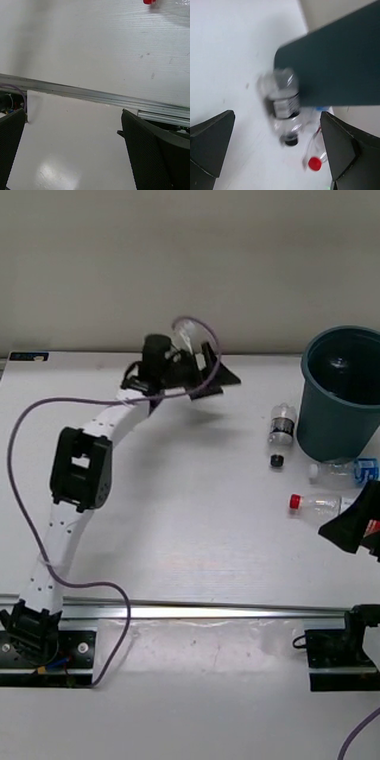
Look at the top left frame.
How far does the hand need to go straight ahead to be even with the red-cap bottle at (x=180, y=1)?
0.229 meters along the approach axis.
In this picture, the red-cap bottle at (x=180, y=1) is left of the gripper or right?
I'm going with right.
